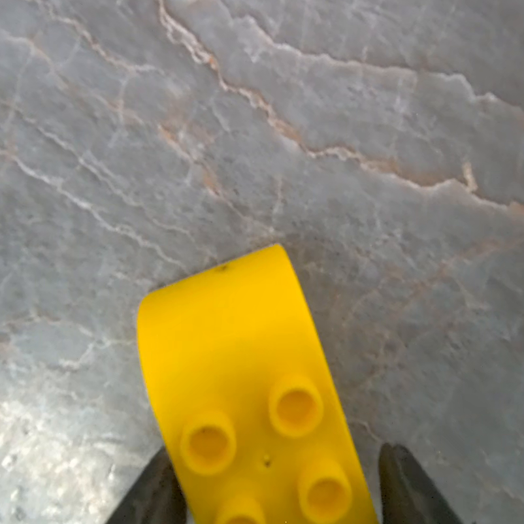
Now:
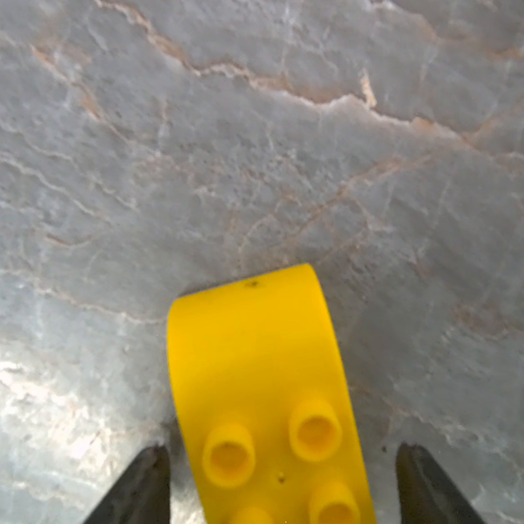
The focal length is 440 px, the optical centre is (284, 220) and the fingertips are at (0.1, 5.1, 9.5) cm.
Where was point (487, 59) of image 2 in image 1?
out of view
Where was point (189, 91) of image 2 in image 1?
[304, 171]
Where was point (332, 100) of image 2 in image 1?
[436, 184]
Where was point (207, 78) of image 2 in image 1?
[321, 160]
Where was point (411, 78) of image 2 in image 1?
[509, 165]
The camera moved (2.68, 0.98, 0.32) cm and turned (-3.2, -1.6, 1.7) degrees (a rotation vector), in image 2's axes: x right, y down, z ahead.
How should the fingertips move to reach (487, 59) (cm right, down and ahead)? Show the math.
Same point in image 1: out of view, so can't triangulate
Depth ~ 9.7 cm
Right of the camera ~ 4.5 cm
Down from the camera ~ -3.3 cm
Offset = (right, down, depth) - fingertips = (4.5, -3.3, 9.7) - (0.1, 5.1, 9.5) = (4.4, -8.4, 0.2) cm
Would the fingertips close on that exact spot? no
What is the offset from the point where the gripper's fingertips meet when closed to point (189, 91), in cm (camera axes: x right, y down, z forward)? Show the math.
Same point in image 1: (304, 171)
Lens distortion: small
Without the rotation = (304, 171) rotated by (3.2, 1.6, -1.7) degrees = (315, 145)
Disparity in x = 315 - 189 = 126 px
Pixels from centre = 315 - 284 = 31 px
Depth = (focal length * move right - pixels from centre * move ahead) / disparity = (440 * 2.68 - 31 * 0.32) / 126 = (1179.2 - 9.92) / 126 = 1169.28 / 126 = 9.3 cm
Right of the camera ~ -2.0 cm
Down from the camera ~ -2.5 cm
Offset = (right, down, depth) - fingertips = (-2.0, -2.5, 9.3) - (0.1, 5.1, 9.5) = (-2.1, -7.6, -0.2) cm
Would the fingertips close on that exact spot? no
